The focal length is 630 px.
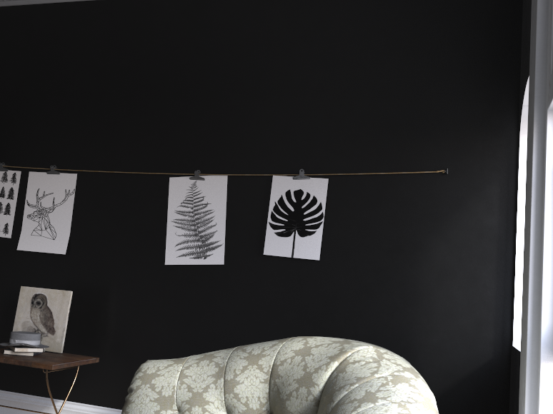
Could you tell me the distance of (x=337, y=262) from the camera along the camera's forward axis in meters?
4.32

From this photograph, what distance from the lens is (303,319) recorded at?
4.33 m

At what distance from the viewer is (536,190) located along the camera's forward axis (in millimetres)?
1945

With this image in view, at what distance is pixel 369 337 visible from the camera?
13.8ft

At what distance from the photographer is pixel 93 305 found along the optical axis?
4.76 m

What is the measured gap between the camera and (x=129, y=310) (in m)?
4.68

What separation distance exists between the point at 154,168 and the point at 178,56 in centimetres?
89

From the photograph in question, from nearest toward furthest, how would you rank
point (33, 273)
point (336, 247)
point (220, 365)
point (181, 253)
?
point (220, 365), point (336, 247), point (181, 253), point (33, 273)

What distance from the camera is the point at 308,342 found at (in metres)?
2.47

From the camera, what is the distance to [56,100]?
5.12 metres

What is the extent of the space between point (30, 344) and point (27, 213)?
4.20 feet

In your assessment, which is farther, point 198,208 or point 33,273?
point 33,273

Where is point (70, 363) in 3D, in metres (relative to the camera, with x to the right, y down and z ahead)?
(-1.34, 1.02, 4.06)

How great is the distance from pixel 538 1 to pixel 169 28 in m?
3.43

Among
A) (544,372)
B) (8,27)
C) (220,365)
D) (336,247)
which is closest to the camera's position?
(544,372)

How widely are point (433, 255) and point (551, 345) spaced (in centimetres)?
236

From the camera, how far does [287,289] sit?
4.38 metres

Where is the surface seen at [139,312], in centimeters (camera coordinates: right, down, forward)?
(-101, 78, 466)

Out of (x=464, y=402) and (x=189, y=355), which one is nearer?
(x=464, y=402)

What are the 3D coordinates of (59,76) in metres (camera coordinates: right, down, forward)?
(-1.79, -1.08, 5.14)

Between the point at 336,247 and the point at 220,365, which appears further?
the point at 336,247

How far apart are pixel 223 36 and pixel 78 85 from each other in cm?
128

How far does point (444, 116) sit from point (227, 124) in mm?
1533
